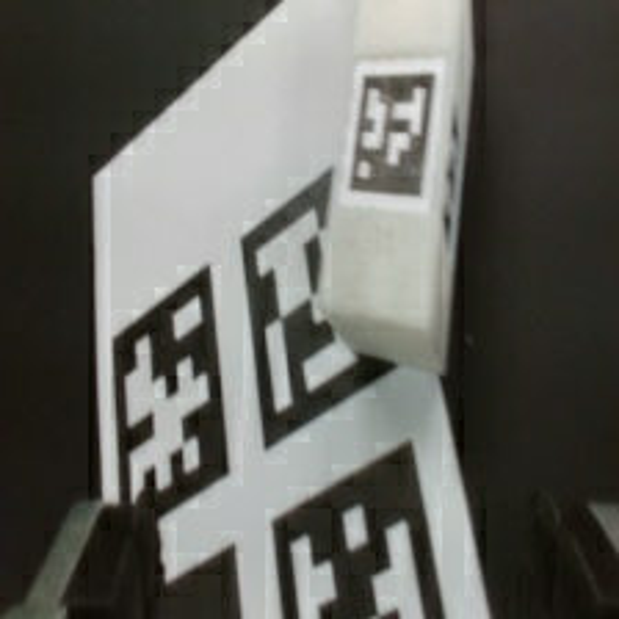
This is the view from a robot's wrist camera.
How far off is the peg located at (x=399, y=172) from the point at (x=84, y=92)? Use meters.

It comes to 0.177 meters.

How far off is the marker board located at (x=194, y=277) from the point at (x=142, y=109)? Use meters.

It comes to 0.061 meters.

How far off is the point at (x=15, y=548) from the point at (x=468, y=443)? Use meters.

It comes to 0.186 meters.

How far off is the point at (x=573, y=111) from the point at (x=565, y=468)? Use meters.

It comes to 0.058 meters.

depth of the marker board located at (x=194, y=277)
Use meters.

Depth: 0.172 meters.

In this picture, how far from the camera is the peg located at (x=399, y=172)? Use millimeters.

The depth is 114 millimeters.

